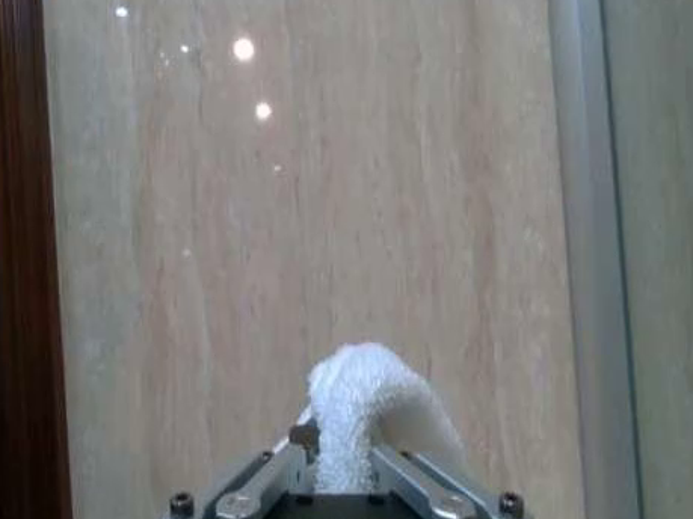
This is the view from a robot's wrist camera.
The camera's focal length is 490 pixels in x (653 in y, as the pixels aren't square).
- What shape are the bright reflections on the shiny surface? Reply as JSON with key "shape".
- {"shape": "round"}
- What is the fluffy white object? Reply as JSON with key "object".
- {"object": "towel"}
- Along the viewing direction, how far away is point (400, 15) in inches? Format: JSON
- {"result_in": 19.1}
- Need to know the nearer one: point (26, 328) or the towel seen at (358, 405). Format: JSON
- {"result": "towel seen at (358, 405)"}
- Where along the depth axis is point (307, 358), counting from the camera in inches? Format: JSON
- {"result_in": 18.2}
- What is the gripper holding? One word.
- Towel
